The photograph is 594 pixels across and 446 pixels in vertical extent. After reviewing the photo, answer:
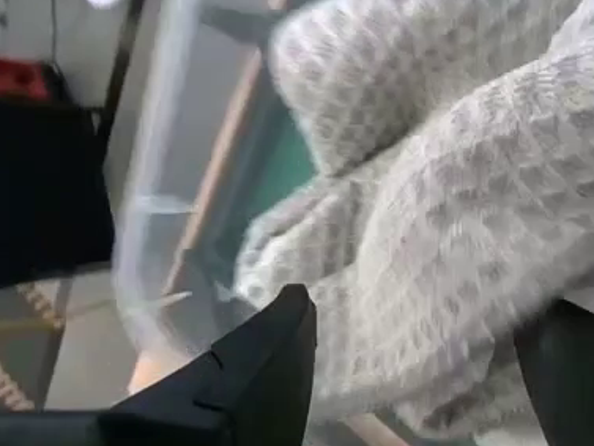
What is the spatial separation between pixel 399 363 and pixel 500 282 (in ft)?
0.089

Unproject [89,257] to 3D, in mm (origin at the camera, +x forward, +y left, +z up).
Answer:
(1727, 654, -110)

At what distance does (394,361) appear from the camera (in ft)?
0.349

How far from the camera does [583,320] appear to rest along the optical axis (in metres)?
0.079

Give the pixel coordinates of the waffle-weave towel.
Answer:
(569,185)

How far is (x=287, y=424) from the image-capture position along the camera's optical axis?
82 millimetres

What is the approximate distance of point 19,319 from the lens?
2.237m

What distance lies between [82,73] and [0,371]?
54.18 inches

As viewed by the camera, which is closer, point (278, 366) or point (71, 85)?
point (278, 366)

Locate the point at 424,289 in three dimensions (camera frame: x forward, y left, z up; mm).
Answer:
(105, -27, -14)

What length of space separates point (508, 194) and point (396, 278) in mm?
30

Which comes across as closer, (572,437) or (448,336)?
(572,437)

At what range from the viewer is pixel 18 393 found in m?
2.319

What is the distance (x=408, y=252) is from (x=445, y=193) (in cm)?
1.5

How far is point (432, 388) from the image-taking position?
0.339 ft

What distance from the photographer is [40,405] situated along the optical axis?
2221 mm

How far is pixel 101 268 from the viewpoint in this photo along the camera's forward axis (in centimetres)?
177.5

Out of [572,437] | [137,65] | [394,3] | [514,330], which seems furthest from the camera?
[137,65]
